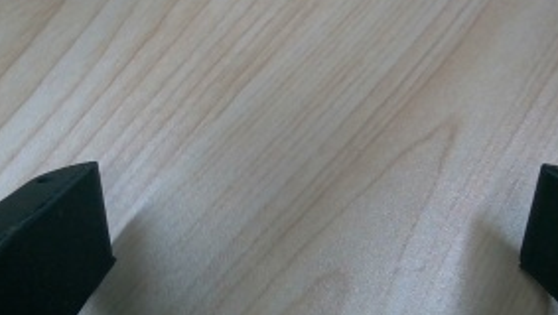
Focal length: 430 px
Find the table. Give the pixel, then the depth in cm. (277, 87), 11.6 cm
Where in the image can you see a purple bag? There isn't a purple bag in this view.
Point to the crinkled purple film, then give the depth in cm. I don't see any crinkled purple film in this image.
